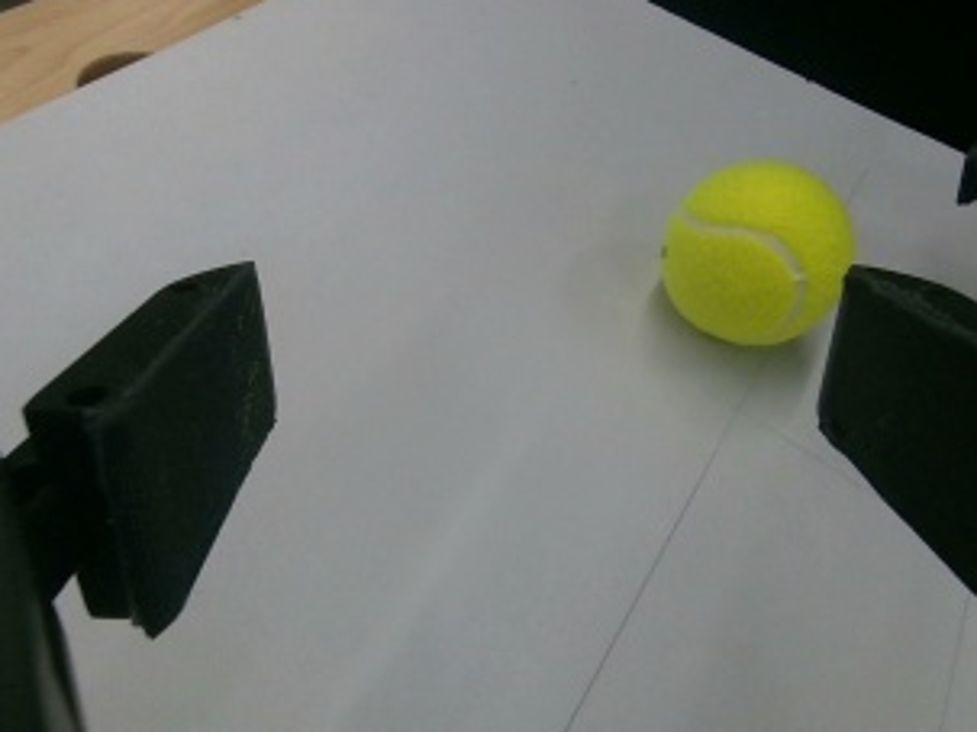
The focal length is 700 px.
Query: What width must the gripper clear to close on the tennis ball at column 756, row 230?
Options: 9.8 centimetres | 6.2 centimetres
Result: 6.2 centimetres
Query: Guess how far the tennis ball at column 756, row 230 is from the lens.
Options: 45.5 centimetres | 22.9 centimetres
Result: 22.9 centimetres
